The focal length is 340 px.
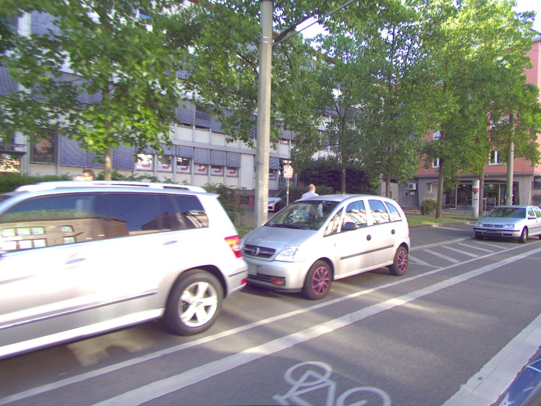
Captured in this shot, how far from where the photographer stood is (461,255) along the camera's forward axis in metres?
9.27

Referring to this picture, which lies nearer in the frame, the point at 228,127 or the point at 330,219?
the point at 330,219

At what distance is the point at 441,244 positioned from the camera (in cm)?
1150

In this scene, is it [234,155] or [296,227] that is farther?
[234,155]

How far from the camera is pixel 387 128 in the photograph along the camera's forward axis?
18.6m

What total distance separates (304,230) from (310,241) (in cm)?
24

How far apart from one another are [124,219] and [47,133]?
780 cm

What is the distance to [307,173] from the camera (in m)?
26.7

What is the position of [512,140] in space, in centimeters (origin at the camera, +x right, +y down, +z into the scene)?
(1787, -446, 2494)

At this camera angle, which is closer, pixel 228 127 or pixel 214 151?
pixel 228 127

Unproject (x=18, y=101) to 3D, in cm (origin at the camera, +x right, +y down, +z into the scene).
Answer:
(-607, -235, 801)

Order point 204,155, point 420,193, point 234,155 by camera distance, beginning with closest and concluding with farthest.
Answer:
point 204,155 < point 234,155 < point 420,193

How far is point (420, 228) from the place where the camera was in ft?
52.0

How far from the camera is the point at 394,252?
21.9ft

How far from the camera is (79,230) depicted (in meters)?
3.20

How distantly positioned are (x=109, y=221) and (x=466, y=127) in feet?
72.0

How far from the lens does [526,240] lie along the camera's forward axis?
13.1 meters

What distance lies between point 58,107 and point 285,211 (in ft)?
22.6

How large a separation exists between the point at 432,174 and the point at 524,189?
8.45m

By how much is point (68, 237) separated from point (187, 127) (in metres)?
23.2

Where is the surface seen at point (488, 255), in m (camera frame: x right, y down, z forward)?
(6.01, 1.38, 9.31)

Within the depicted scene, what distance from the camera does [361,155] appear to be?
19392 mm

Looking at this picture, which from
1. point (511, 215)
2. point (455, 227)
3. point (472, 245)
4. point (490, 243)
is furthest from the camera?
point (455, 227)
